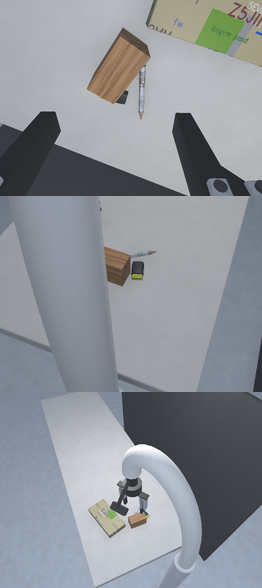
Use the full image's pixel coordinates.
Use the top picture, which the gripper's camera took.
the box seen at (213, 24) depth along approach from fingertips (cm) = 12.4
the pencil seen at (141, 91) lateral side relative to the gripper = right
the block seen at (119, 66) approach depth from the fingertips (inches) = 4.1
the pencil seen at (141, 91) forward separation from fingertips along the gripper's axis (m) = 0.150
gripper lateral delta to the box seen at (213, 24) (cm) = 10.2 to the right
